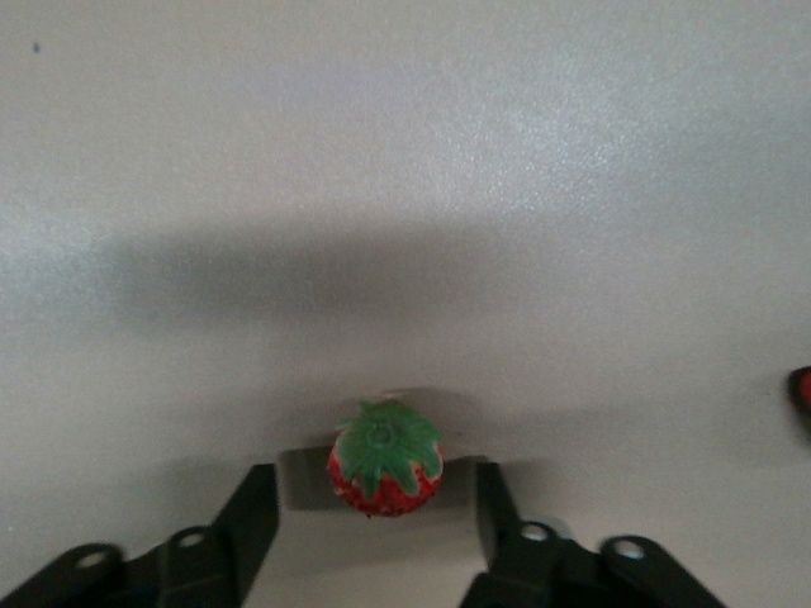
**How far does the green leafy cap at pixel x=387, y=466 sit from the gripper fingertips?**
0.036 meters

